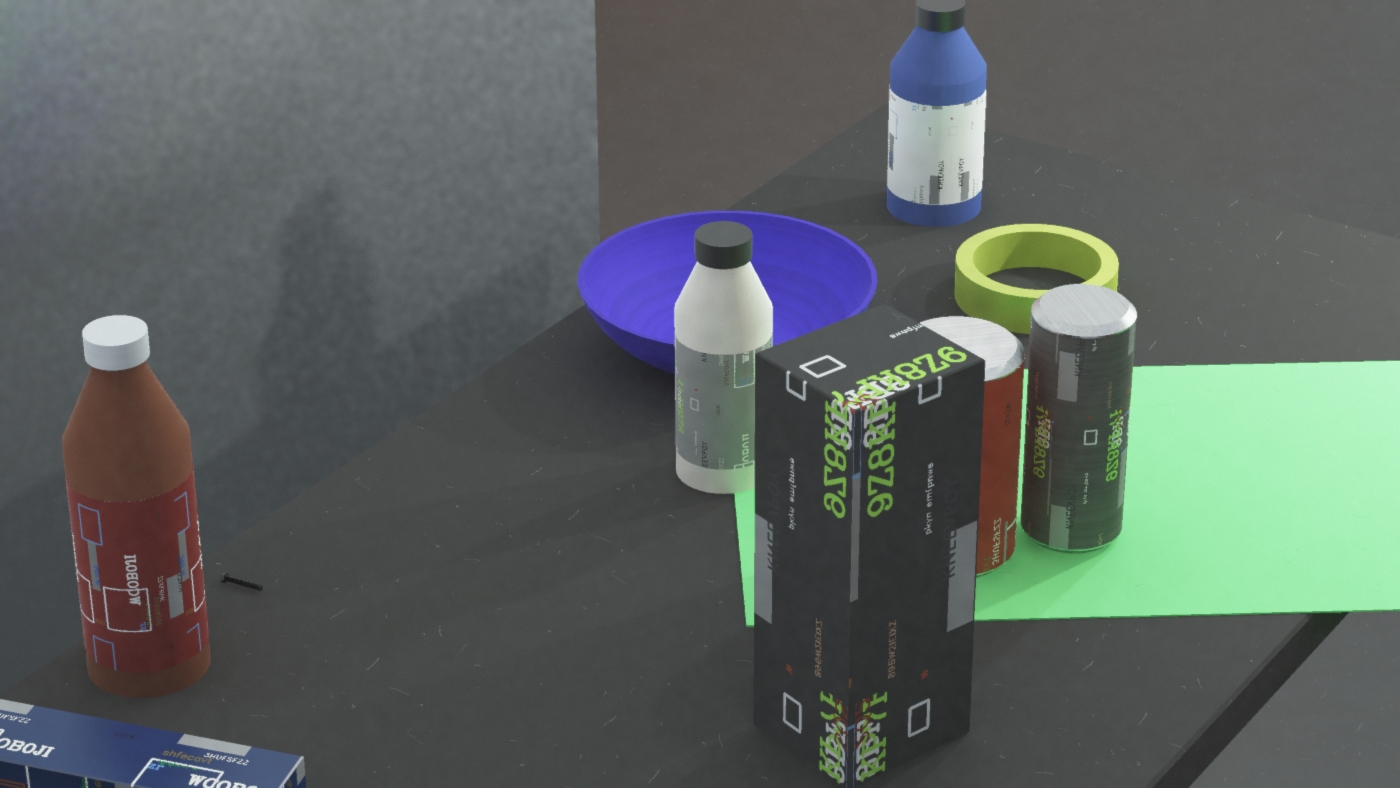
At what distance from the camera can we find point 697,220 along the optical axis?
6.443 ft

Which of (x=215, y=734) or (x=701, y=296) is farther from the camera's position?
(x=701, y=296)

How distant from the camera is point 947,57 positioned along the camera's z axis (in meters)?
2.01

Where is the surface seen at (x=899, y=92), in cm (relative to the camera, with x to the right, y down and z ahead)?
(12.1, -18.4, 202.2)

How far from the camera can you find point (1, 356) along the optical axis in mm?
1921

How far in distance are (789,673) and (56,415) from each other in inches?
24.15

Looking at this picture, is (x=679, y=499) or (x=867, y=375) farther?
(x=679, y=499)

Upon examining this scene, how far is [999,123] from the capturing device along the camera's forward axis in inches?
156.61

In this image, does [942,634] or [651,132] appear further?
[651,132]

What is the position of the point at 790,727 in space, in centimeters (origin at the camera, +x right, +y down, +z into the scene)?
(4.3, 15.7, 156.4)

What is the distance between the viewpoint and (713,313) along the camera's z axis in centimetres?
172.5

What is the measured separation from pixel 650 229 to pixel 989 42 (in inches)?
90.40

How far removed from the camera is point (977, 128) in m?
2.03

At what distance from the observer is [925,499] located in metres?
1.50

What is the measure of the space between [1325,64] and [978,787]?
2.73 metres

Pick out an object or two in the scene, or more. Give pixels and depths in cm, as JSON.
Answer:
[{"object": "box", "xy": [865, 542], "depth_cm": 148.1}]

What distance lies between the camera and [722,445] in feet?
5.77

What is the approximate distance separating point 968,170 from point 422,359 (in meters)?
0.44
